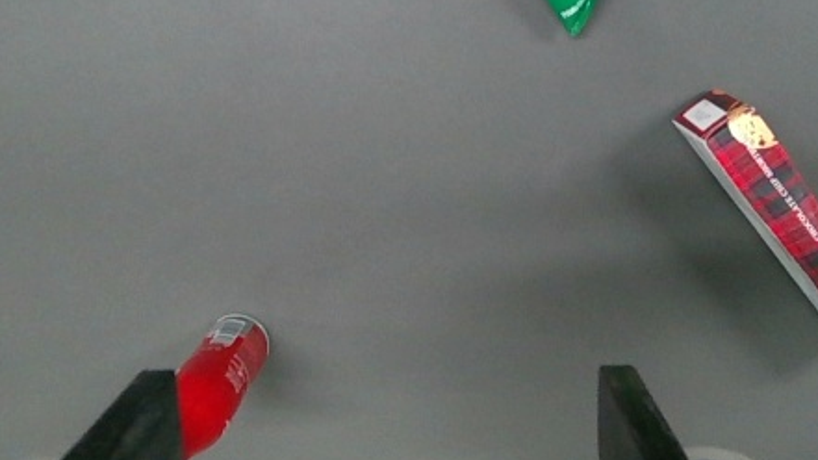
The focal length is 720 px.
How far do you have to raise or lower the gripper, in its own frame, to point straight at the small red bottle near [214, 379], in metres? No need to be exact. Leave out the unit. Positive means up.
-0.16

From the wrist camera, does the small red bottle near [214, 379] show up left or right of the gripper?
left

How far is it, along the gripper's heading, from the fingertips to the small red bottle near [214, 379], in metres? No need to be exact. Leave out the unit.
0.30

